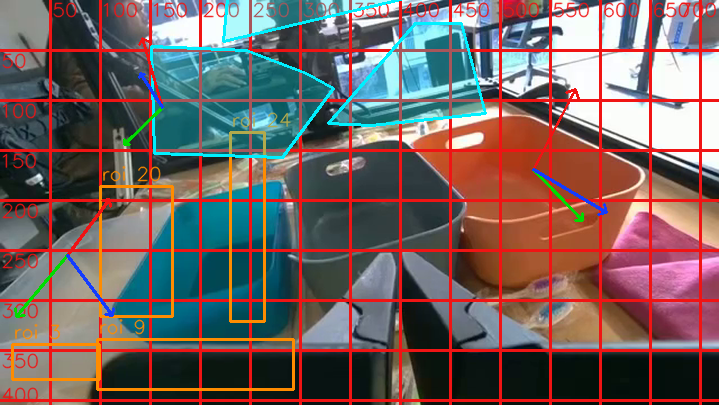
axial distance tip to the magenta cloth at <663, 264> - 12.9 cm
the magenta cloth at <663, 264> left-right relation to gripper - right
